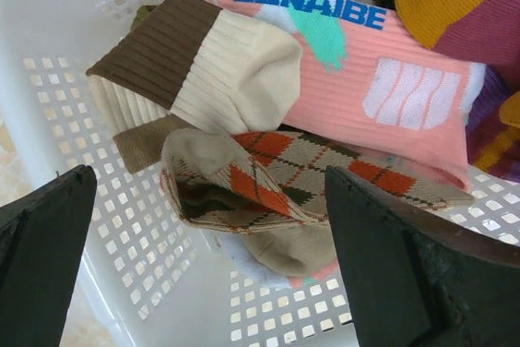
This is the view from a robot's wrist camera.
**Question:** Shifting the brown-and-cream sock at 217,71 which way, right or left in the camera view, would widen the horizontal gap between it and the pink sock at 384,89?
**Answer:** left

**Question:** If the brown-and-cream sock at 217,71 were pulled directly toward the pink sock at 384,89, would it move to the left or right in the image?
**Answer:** right

